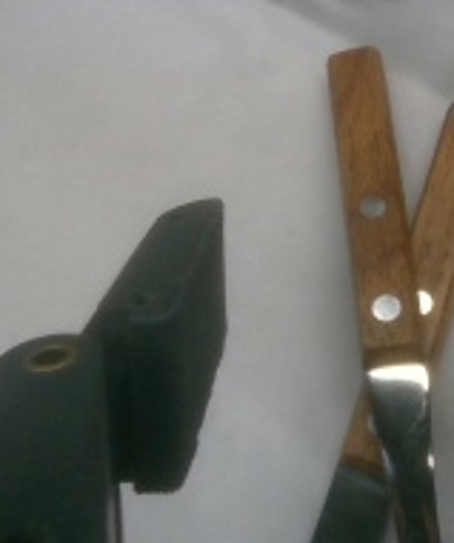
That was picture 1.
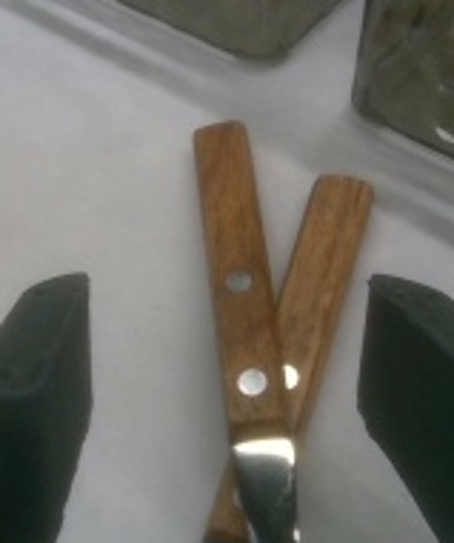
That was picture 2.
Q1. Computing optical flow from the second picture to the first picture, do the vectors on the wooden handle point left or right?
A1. right

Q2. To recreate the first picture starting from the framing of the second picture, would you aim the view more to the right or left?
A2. left

